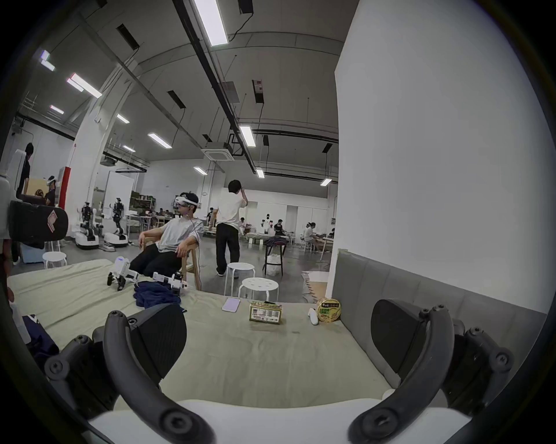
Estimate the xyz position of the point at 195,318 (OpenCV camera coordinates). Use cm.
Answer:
(-38.9, 45.1, 62.6)

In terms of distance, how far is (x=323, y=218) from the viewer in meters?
8.839

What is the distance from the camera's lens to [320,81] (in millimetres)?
3619

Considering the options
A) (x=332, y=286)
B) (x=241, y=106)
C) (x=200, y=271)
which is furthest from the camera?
(x=241, y=106)

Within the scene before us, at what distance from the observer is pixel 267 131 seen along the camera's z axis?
4453 millimetres

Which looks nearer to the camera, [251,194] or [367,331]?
[367,331]

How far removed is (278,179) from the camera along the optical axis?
8891 millimetres

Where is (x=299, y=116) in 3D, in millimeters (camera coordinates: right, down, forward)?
(830, -4127, 5564)

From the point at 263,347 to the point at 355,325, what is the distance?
41.9cm

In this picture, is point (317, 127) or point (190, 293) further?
point (317, 127)

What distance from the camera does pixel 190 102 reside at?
4.616 m

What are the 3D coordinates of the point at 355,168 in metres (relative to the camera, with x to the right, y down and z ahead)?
(0.568, -0.394, 1.081)

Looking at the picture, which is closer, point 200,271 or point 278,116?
point 200,271

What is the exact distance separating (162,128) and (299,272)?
8.594 m

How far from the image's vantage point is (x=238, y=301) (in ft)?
2.972

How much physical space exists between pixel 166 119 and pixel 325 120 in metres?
6.847

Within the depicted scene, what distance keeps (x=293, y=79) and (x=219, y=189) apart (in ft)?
21.949

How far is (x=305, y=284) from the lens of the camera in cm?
265.7

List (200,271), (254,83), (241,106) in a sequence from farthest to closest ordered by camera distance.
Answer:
(241,106), (254,83), (200,271)

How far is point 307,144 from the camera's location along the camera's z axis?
25.128 ft

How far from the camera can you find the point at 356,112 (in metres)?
1.037

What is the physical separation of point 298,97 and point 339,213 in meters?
5.208

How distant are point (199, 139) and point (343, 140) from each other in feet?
28.595
